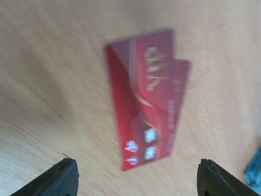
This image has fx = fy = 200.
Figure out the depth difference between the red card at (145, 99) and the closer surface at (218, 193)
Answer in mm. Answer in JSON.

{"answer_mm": 71}

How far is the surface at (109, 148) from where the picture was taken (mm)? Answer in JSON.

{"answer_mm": 137}

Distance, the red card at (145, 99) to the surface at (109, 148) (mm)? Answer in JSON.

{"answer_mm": 41}

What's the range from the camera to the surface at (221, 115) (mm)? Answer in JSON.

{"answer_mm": 217}

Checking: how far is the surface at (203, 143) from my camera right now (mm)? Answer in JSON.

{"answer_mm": 213}

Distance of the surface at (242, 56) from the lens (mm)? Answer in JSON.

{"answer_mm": 203}

